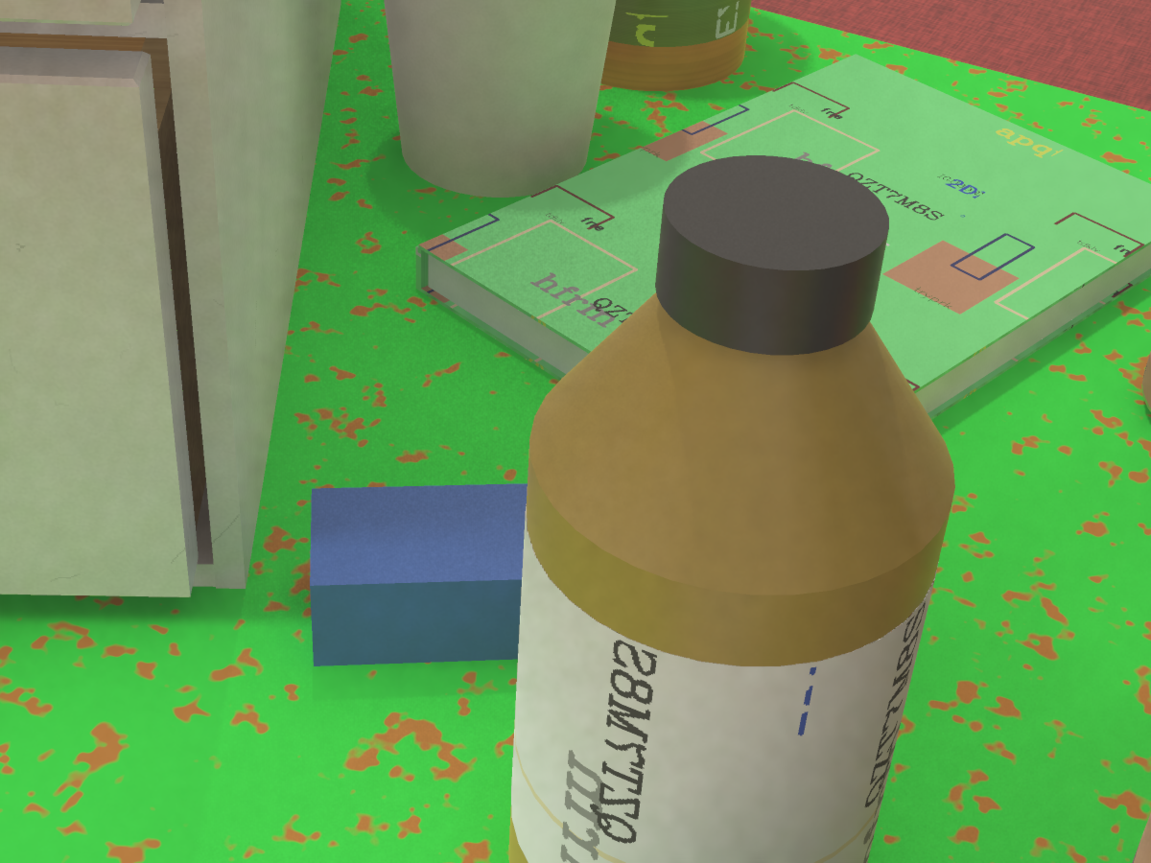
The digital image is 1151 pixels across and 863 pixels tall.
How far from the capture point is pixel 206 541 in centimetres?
36.9

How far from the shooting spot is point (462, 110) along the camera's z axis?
48.2 cm

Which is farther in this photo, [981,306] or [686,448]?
[981,306]

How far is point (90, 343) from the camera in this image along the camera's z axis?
315 millimetres

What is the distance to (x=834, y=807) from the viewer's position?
10.64 inches

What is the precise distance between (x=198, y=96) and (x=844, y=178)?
0.381 feet

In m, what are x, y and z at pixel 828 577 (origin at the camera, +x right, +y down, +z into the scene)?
(0.034, 0.019, 0.238)

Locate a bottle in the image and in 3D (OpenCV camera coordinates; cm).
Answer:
(728, 545), at (2.0, 1.5, 23.6)

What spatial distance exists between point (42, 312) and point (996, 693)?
0.196 metres

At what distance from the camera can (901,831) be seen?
325mm

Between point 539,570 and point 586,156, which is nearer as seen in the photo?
point 539,570

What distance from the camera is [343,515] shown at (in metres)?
0.354

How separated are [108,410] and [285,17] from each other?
13.5cm

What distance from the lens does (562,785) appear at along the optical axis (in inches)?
10.83

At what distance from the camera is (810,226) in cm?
23.4

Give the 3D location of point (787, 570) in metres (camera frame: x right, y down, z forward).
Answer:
(0.028, 0.018, 0.237)

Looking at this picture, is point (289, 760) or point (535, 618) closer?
point (535, 618)

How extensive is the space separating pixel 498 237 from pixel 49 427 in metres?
0.159
